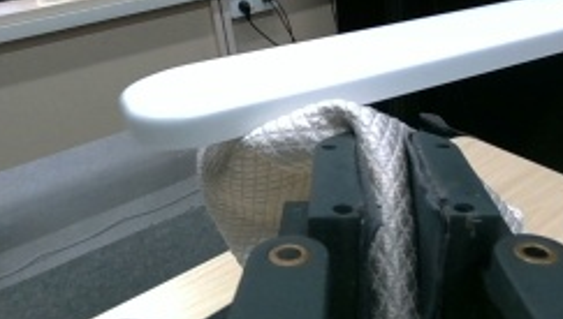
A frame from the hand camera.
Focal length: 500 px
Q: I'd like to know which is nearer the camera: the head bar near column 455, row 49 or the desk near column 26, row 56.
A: the head bar
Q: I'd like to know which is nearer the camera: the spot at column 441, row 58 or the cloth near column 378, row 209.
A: the cloth near column 378, row 209
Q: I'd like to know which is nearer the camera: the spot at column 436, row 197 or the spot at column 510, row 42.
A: the spot at column 436, row 197
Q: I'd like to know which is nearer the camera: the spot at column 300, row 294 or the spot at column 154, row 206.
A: the spot at column 300, row 294
